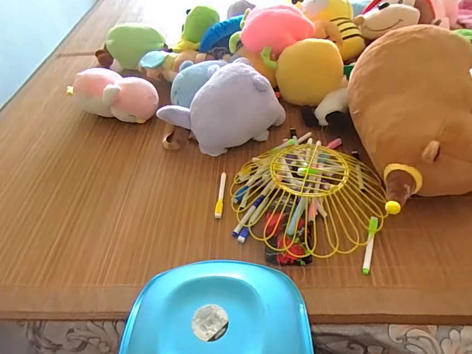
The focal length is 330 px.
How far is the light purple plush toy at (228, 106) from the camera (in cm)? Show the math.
Edge pixels: (196, 140), (268, 80)
Physical size parallel to the image plane ≈ 21.1 cm
Size in the image = √((268 − 196)² + (140 − 80)²) = 94 px
Distance from the camera = focal length × physical size / size in the image = 330 × 21.1 / 94 = 74.1 cm
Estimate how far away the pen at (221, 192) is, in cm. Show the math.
Edge pixels: (223, 172), (217, 219)
Physical size parallel to the image plane ≈ 9.3 cm
Size in the image = √((223 − 217)² + (219 − 172)²) = 47 px
Distance from the camera = focal length × physical size / size in the image = 330 × 9.3 / 47 = 65.3 cm
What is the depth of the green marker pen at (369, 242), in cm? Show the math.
Edge pixels: (374, 216), (365, 275)
Physical size parallel to the image plane ≈ 9.9 cm
Size in the image = √((374 − 365)² + (275 − 216)²) = 60 px
Distance from the camera = focal length × physical size / size in the image = 330 × 9.9 / 60 = 54.5 cm
